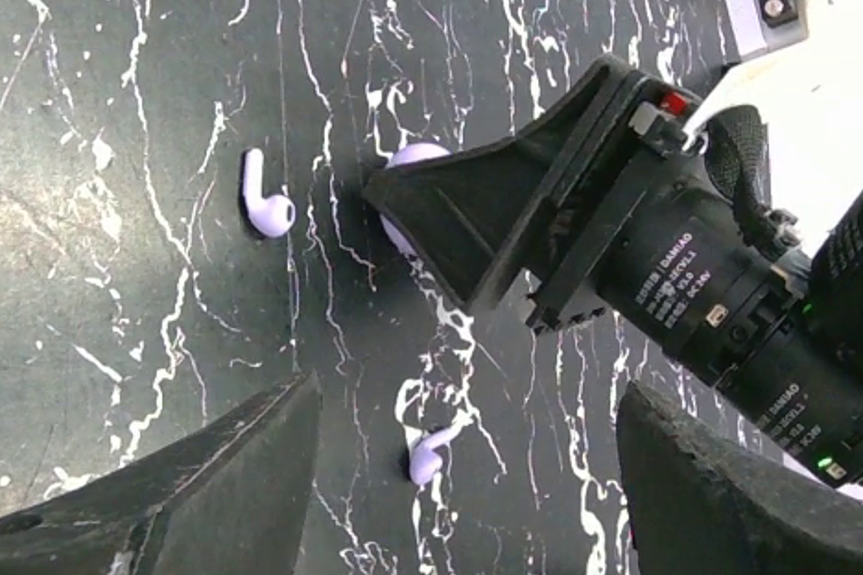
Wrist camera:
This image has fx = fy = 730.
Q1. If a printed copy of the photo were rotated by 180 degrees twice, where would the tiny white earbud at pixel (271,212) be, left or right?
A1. Left.

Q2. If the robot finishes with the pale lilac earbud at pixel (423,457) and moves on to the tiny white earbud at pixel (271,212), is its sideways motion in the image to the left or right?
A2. Left.

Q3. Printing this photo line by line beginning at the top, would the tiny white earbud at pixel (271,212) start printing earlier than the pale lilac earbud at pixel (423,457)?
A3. Yes.

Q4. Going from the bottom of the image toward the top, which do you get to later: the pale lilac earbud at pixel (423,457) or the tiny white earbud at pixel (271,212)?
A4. The tiny white earbud.

